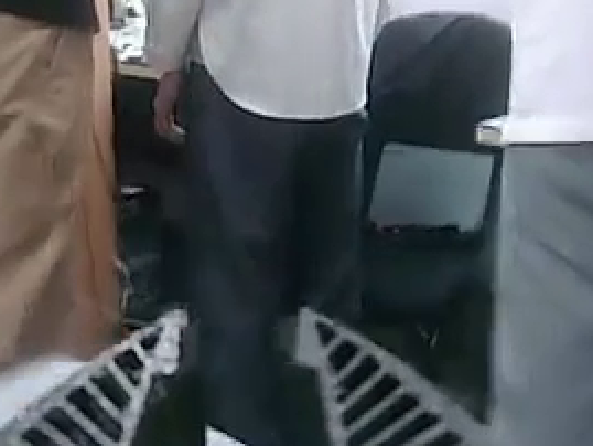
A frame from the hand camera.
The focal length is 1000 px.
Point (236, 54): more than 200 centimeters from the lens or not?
no

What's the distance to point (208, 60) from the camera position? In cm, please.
119 centimeters

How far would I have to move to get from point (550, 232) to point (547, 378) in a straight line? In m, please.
0.12 meters

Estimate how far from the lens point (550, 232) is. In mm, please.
731 millimeters

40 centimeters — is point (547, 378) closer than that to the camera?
no

